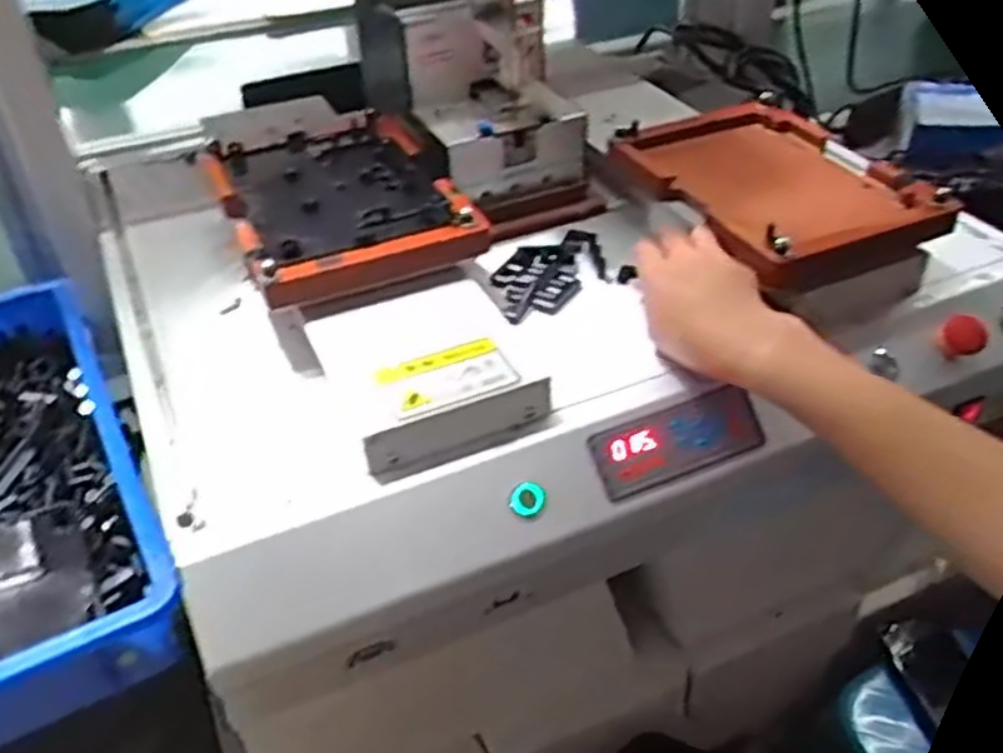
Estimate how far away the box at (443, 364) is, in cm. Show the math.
Endpoints: (364, 452), (550, 378)
Physical size ≈ 12.8 cm
Size in pixels = √((550 − 364)² + (452 − 378)²) = 200 px
Focal length ≈ 900 px
Depth = focal length × physical size / size in pixels = 900 × 12.8 / 200 = 57.6 cm
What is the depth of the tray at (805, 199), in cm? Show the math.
Endpoints: (609, 147), (958, 212)
Physical size ≈ 27.0 cm
Size in pixels = √((958 − 609)² + (212 − 147)²) = 355 px
Depth = focal length × physical size / size in pixels = 900 × 27.0 / 355 = 68.5 cm
